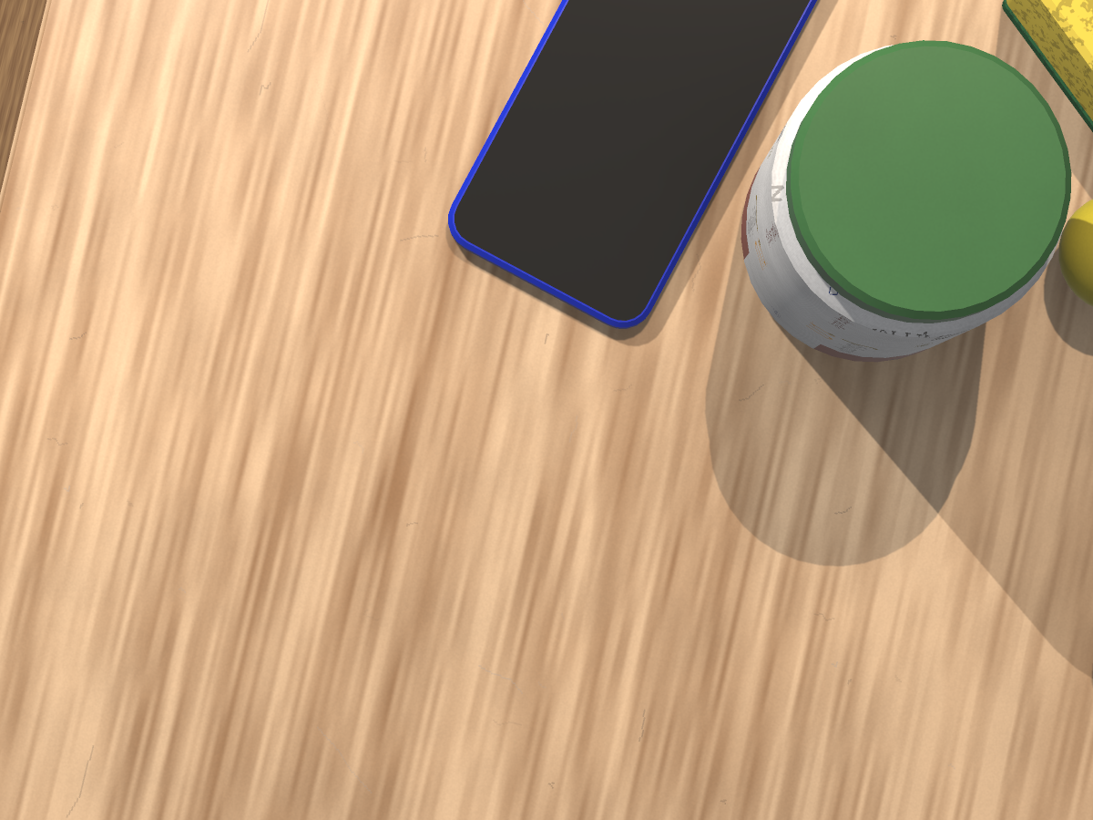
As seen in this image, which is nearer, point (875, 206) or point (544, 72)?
point (875, 206)

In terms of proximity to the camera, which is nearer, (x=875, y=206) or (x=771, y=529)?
(x=875, y=206)

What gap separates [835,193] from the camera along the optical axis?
0.594 m

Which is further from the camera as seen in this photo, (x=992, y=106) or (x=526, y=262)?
(x=526, y=262)

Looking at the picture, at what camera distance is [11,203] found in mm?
714

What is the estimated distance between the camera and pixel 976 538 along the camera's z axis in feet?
2.327

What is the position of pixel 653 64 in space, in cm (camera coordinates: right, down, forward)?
(3.3, -10.8, 70.8)

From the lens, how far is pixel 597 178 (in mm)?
706

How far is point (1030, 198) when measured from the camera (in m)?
0.594

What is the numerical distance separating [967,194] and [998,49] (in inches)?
5.48

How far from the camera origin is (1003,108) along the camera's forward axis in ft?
1.953

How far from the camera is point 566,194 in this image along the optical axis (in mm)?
706

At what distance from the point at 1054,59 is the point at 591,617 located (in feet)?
0.738

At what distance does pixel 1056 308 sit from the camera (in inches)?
28.06

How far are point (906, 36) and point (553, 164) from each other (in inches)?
4.71

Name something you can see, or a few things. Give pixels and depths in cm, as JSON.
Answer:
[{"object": "jar", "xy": [906, 201], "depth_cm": 59.4}]

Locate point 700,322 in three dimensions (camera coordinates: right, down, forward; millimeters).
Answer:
(49, -27, 712)

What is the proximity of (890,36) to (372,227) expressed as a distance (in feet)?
0.572
